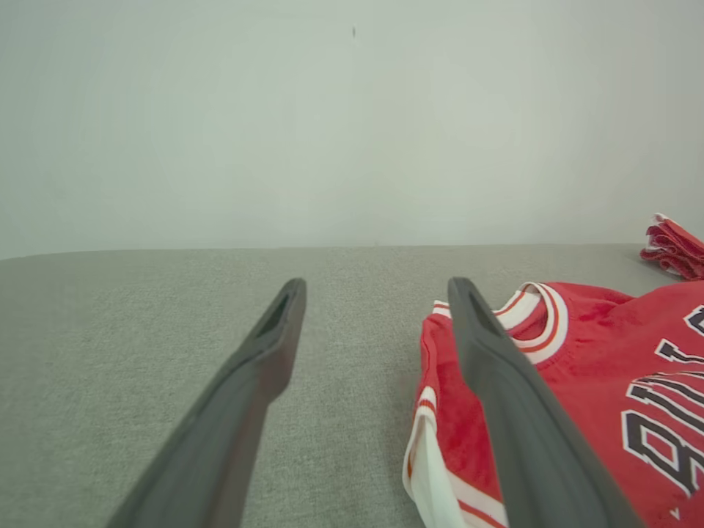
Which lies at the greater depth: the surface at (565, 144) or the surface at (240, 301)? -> the surface at (565, 144)
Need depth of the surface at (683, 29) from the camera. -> ~20.8 inches
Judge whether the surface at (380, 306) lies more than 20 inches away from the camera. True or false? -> false
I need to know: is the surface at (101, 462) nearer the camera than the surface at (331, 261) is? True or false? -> true
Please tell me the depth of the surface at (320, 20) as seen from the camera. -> ~17.8 inches
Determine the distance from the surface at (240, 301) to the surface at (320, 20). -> ~14.8 inches
